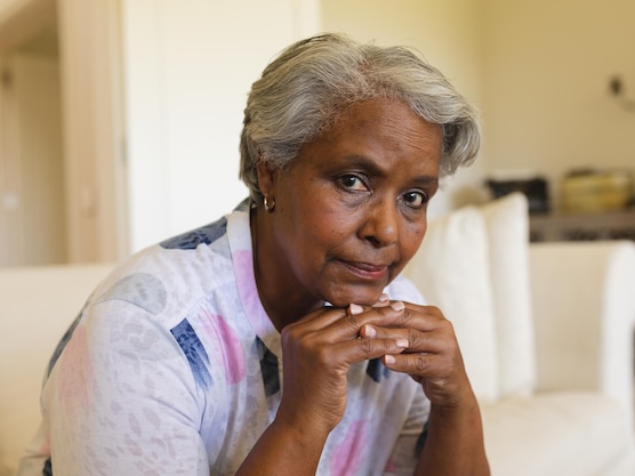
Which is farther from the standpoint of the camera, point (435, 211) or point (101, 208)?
point (435, 211)

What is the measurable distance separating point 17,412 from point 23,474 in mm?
246

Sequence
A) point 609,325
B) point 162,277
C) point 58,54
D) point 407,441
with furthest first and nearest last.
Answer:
1. point 58,54
2. point 609,325
3. point 407,441
4. point 162,277

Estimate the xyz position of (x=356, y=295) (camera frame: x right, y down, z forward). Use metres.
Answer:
(0.05, 0.07, 0.81)

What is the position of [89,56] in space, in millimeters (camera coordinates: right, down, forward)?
(-889, -709, 2568)

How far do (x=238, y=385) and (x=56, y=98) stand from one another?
3.92 metres

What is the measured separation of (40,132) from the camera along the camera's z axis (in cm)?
412

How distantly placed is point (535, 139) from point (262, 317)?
150 inches

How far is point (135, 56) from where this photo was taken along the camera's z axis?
2367 mm

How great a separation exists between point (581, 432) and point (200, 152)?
5.56ft

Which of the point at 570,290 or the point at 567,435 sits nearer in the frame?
the point at 567,435

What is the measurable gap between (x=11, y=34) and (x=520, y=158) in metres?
3.16

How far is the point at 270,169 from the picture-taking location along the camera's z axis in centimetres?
84

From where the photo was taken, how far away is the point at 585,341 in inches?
68.9

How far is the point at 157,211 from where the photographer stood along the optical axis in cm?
243

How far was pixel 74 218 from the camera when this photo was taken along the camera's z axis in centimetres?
275

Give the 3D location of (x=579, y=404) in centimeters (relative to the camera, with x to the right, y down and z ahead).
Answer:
(62, 39, 154)

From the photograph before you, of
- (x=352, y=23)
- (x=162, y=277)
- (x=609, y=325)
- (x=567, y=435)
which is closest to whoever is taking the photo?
(x=162, y=277)

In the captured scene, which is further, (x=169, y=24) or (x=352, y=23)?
(x=352, y=23)

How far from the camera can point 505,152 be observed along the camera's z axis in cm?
443

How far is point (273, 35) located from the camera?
2742 millimetres

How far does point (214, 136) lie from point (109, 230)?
0.54 meters

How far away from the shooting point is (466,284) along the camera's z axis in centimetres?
165
